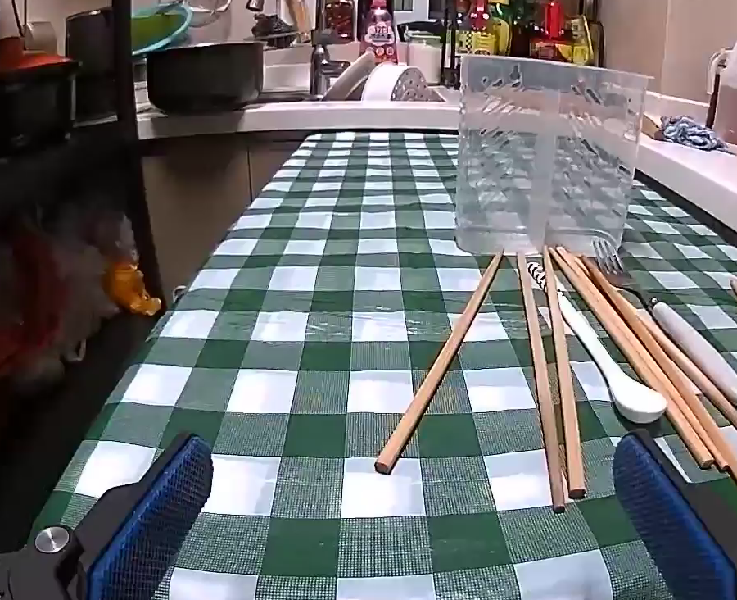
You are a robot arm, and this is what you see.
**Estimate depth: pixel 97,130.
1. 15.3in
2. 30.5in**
2

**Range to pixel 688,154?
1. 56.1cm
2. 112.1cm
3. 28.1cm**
1

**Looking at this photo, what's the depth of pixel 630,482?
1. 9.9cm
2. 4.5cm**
1

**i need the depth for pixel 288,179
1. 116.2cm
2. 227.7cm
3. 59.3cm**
3

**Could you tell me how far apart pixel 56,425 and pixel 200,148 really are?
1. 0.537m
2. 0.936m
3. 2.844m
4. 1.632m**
1

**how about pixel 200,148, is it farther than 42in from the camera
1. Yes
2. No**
2

